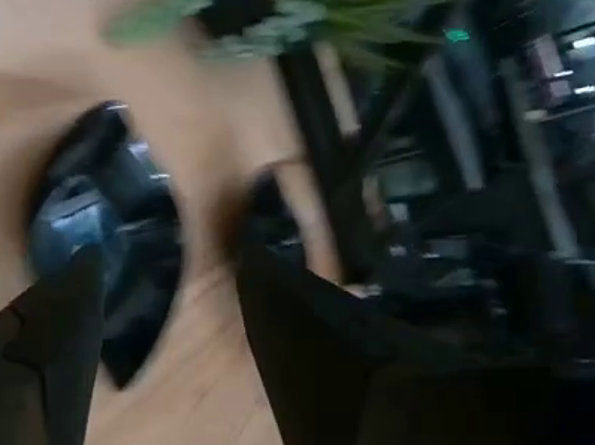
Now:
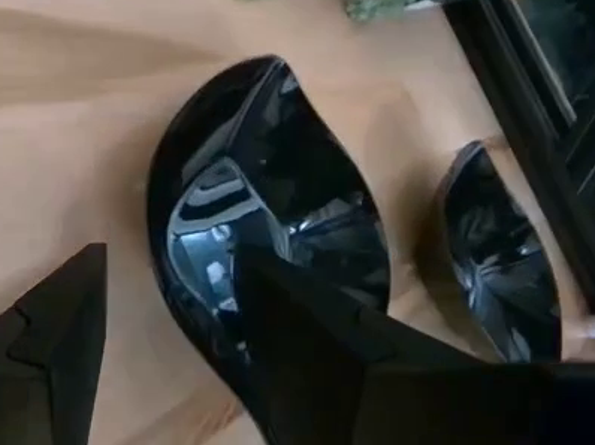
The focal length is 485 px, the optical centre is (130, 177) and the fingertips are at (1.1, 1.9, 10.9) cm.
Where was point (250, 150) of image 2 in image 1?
[101, 169]
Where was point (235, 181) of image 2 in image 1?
[89, 191]
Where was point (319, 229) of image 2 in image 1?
[143, 228]
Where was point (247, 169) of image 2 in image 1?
[99, 182]
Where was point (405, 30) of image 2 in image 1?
[238, 71]
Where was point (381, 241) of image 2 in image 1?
[184, 236]
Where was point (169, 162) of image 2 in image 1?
[44, 176]
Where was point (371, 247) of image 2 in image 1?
[177, 241]
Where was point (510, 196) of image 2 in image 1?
[285, 204]
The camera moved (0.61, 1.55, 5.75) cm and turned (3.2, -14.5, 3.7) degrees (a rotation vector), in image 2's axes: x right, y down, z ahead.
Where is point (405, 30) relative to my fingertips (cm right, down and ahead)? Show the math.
In image 1: (238, 71)
Lens distortion: small
Corrected for the turn = (238, 71) rotated by (-3.2, 14.5, -3.7) degrees = (368, 79)
Parallax in y = 79 - 30 = 49 px
Pixels from centre = 79 - 177 = -98 px
Depth = (focal length * move down - pixels from centre * move ahead) / parallax = (485 * 1.55 - (-98) * 5.75) / 49 = (751.75 - (-563.5)) / 49 = 1315.25 / 49 = 26.8 cm
Right of the camera ~ 15.4 cm
Down from the camera ~ -8.3 cm
From the fingertips = (right, down, depth) - fingertips = (15.4, -8.3, 26.8) - (1.1, 1.9, 10.9) = (14.3, -10.2, 15.9) cm
Between the fingers? no
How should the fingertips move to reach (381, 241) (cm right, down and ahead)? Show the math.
In image 1: (184, 236)
Lens distortion: small
Corrected for the turn = (184, 236) rotated by (-3.2, 14.5, -3.7) degrees = (321, 261)
Parallax in x = 321 - 381 = -60 px
Pixels from centre = 321 - 130 = 191 px
Depth = (focal length * move right - pixels from centre * move ahead) / parallax = (485 * 0.61 - 191 * 5.75) / (-60) = (295.85 - 1098.25) / (-60) = -802.4 / (-60) = 13.4 cm
Right of the camera = (x - centre x) * depth / focal length = (381 - 130) * 13.4 / 485 = 6.9 cm
Down from the camera = (y - centre y) * depth / focal length = (241 - 177) * 13.4 / 485 = 1.8 cm
From the fingertips = (right, down, depth) - fingertips = (6.9, 1.8, 13.4) - (1.1, 1.9, 10.9) = (5.8, -0.1, 2.5) cm
Between the fingers? no
